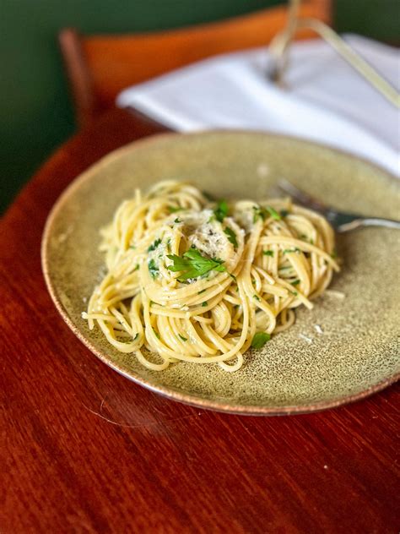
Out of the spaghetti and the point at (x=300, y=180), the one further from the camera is the point at (x=300, y=180).
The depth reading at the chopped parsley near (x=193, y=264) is 54 cm.
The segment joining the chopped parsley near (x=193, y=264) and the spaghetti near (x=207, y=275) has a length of 1 cm.
